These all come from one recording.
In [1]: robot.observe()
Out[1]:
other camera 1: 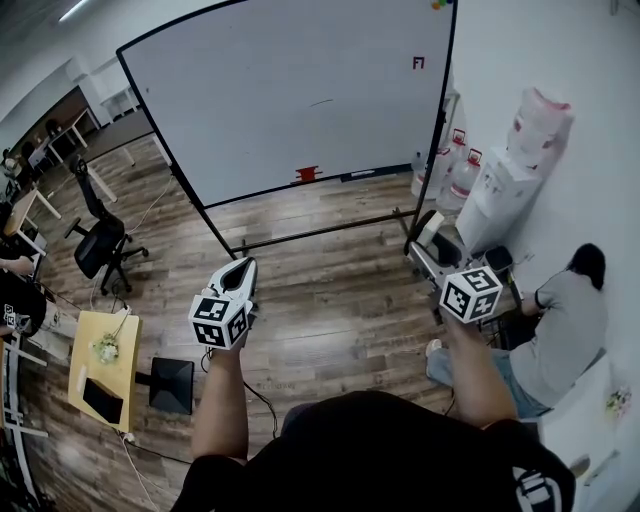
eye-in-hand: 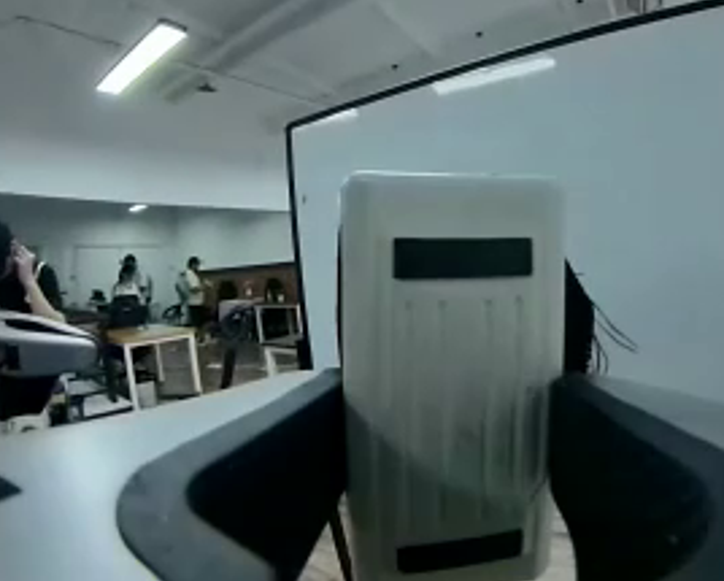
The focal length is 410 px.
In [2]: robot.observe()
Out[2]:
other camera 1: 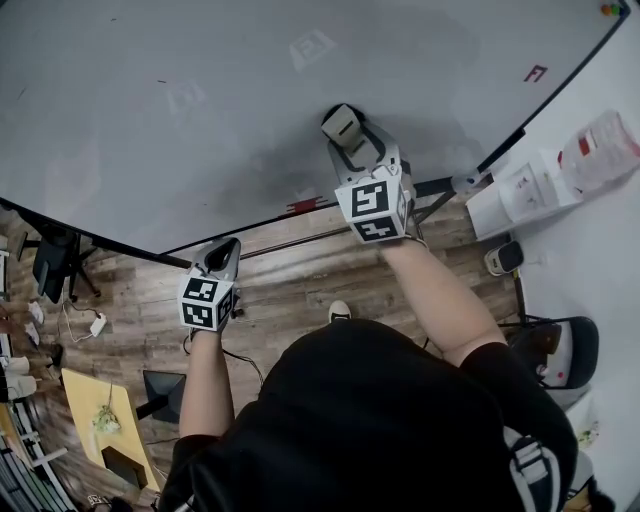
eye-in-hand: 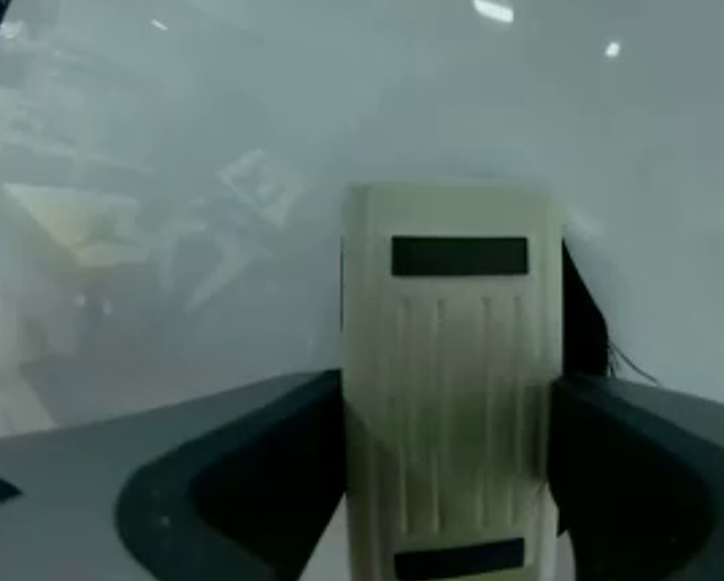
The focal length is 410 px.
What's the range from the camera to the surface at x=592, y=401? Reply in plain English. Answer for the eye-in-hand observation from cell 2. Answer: Close to 8.3cm.
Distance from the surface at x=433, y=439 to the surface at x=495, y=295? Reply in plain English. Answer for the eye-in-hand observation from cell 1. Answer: They're about 4.2cm apart.
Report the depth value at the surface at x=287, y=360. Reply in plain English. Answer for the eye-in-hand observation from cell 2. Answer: Looks like 16.8cm.
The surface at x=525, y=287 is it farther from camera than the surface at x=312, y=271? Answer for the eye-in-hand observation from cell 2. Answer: No.
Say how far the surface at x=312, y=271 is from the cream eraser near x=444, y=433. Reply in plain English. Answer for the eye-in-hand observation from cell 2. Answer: It's about 8.2cm.
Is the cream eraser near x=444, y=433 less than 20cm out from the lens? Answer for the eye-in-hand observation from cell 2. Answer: Yes.
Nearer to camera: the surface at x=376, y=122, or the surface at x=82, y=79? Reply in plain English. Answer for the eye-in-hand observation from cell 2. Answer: The surface at x=376, y=122, it seems.
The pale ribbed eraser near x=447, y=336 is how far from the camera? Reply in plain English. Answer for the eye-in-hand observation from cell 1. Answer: Maybe 10.1cm.
